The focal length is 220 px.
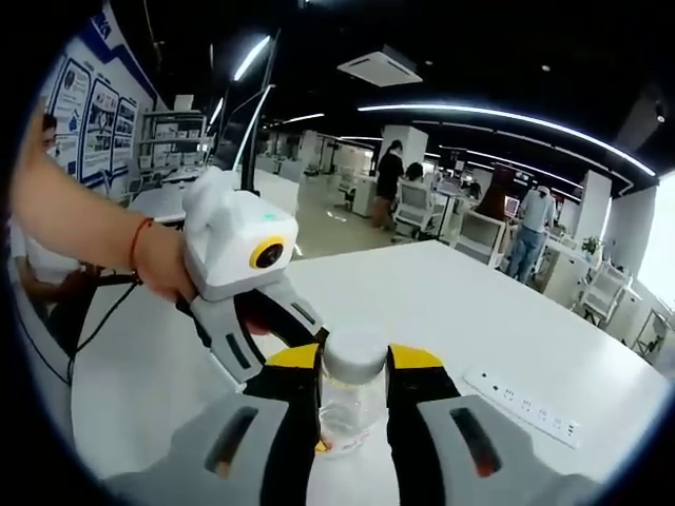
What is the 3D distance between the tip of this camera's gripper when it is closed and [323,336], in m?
0.065

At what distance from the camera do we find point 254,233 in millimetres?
113

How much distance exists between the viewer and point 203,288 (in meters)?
0.112

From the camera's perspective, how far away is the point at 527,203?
1.914m

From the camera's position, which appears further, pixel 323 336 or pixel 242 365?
pixel 323 336

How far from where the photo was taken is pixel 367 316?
39.4 centimetres

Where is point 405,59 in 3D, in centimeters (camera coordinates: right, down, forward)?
(75.9, -252.4, 218.2)

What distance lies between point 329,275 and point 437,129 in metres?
5.950

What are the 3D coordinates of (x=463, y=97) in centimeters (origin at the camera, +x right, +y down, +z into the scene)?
(208.1, -269.5, 302.5)

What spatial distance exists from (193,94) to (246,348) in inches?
208.60

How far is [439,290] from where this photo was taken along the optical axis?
1.734 feet

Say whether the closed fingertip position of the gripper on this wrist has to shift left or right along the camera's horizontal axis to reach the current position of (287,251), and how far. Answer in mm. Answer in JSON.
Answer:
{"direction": "left", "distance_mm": 54}

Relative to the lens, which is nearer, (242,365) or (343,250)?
(242,365)

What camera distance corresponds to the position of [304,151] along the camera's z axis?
4.811 metres

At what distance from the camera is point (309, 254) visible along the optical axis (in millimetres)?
2390

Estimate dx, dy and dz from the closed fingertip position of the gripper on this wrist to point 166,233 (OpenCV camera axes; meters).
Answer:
(-0.160, -0.064, 0.007)

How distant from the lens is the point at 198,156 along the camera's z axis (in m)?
3.531

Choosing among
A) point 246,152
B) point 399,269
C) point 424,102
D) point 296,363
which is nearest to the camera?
point 296,363

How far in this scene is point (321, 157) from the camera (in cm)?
500.4

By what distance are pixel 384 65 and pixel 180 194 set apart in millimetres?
3104

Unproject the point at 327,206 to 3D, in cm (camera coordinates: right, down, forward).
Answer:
(-46.7, -80.7, 461.4)

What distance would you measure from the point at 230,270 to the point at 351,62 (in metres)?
3.388

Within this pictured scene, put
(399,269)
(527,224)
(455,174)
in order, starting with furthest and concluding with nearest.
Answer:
(455,174), (527,224), (399,269)

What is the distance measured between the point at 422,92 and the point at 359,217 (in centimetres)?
282.2

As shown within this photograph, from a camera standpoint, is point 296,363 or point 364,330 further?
point 364,330

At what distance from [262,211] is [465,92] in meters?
4.296

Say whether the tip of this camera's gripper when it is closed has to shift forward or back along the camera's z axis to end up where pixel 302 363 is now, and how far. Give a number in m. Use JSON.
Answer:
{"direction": "back", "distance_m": 0.042}
